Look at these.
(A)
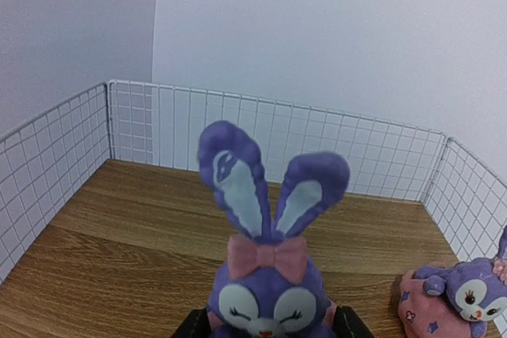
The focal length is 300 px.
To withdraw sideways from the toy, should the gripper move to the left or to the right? left
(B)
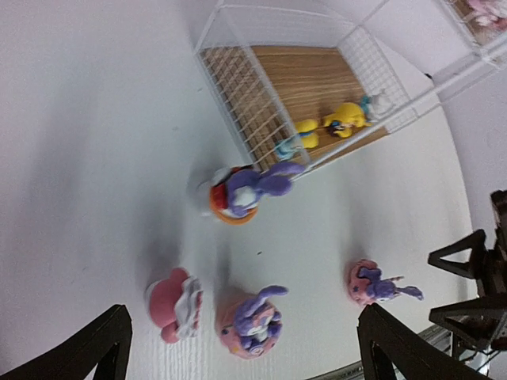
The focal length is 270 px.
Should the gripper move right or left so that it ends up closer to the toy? left
